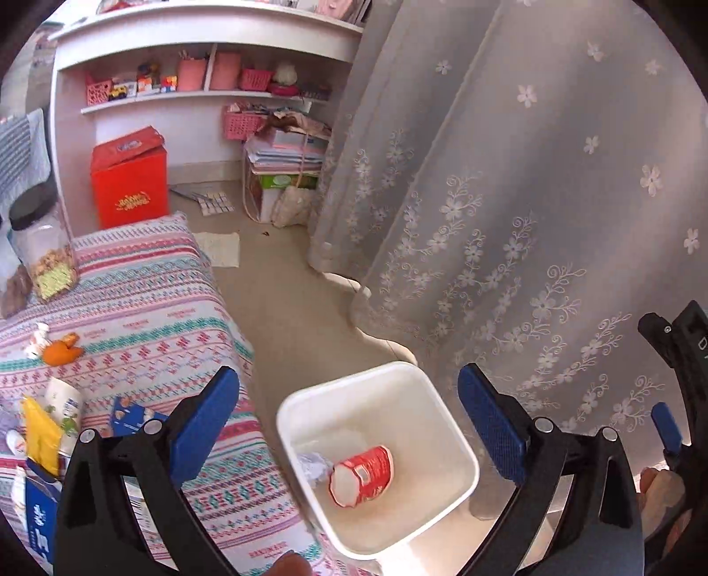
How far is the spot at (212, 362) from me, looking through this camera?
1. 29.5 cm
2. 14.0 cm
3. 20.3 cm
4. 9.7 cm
1.
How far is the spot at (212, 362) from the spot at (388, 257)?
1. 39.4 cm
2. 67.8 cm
1.
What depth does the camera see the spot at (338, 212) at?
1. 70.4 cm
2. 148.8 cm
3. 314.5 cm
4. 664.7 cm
1.
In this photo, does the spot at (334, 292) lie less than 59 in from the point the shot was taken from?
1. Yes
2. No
1.
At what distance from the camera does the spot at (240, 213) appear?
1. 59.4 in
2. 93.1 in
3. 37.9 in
3.
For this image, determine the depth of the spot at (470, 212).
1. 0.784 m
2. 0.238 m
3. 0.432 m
3.
